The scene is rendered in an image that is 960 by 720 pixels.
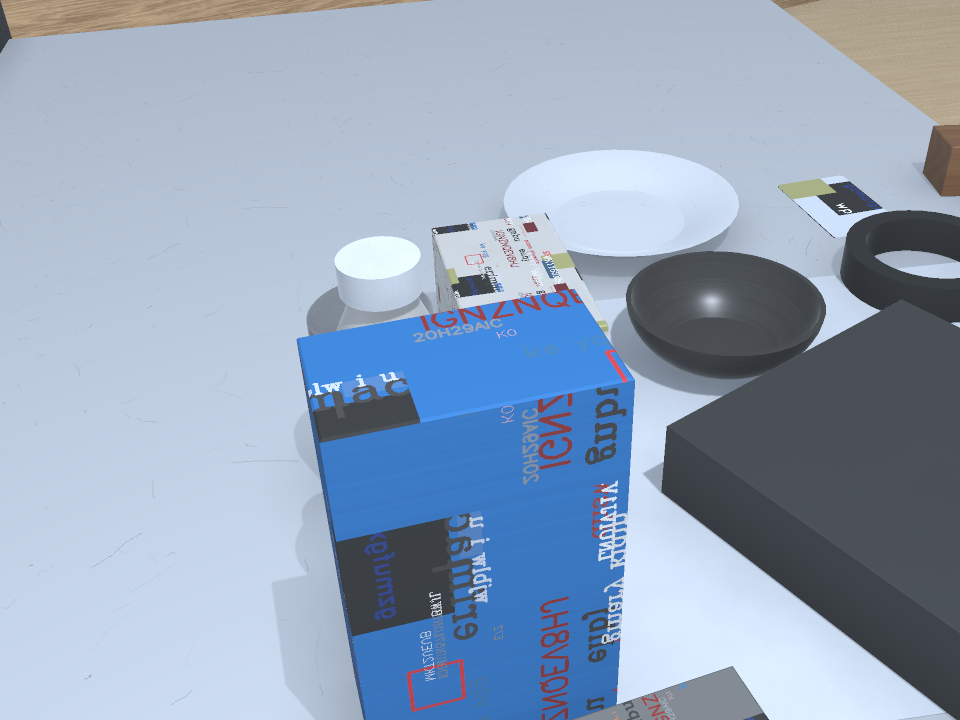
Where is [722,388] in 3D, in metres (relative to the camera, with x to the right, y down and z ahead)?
(0.136, 0.016, 0.585)

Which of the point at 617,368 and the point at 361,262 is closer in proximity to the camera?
the point at 617,368

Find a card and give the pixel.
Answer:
[832,203]

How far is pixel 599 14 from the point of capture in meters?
1.135

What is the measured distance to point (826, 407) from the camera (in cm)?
49.8

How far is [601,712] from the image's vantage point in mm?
330

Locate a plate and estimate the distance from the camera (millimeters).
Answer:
(625, 202), 765 millimeters

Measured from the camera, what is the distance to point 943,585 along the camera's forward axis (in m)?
0.406

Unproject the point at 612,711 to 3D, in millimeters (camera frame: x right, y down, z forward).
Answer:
(42, 111, 330)

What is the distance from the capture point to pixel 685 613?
0.456 metres

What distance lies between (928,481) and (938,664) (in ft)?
0.276

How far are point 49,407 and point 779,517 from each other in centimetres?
40.5

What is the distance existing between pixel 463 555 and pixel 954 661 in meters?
0.203

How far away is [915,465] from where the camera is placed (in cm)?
46.3

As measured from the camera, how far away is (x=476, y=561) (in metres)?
0.335

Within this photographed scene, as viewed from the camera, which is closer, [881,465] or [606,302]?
[881,465]

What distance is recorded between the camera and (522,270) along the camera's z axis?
57.6 centimetres

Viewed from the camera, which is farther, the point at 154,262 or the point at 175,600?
the point at 154,262

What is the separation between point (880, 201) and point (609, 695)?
500mm
